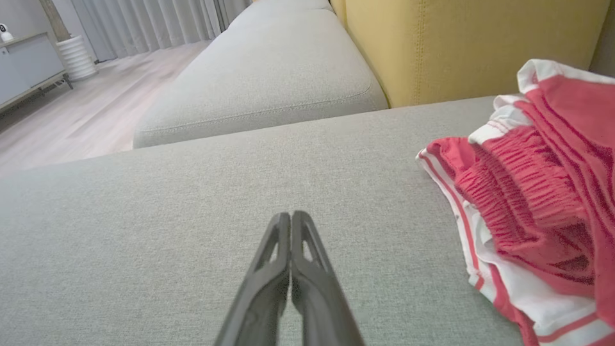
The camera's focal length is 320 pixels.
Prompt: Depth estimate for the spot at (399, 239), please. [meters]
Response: The camera is 0.238 meters from the spot at (399, 239).

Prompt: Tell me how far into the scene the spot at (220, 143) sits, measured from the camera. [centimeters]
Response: Estimated at 44.1 centimeters.

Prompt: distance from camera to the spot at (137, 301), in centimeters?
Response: Looks like 22.6 centimeters.

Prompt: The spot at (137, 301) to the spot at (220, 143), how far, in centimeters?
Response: That's roughly 25.7 centimeters.

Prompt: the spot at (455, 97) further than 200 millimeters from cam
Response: yes

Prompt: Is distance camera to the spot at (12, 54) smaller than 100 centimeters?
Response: no

